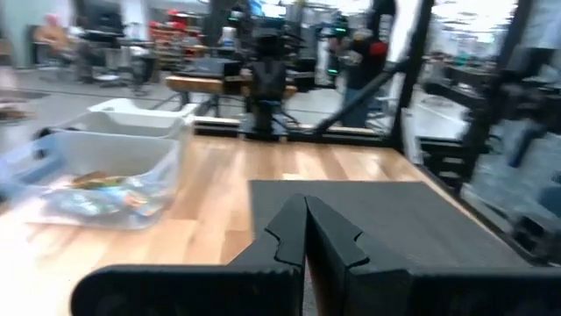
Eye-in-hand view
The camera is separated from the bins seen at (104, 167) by 18.8 inches.
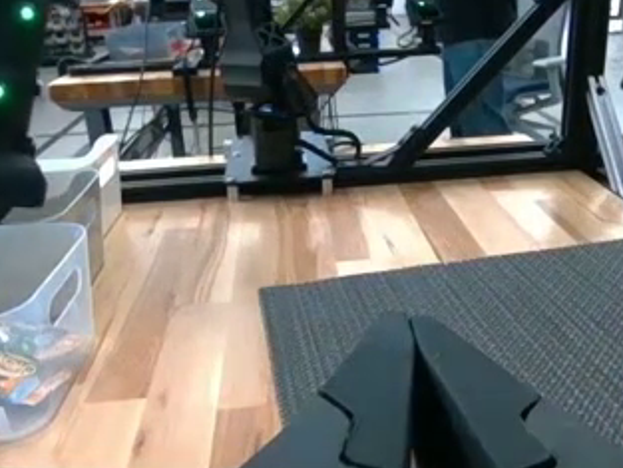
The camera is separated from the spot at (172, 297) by 21.0 inches.
